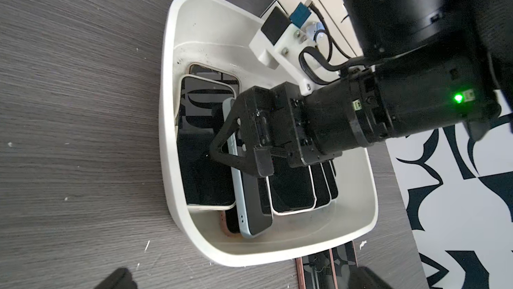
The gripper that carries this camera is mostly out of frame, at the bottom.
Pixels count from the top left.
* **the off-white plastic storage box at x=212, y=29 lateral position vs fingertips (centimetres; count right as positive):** -3
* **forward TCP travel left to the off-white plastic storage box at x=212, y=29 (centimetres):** 28
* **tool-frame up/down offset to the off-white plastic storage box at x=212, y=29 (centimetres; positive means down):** -9
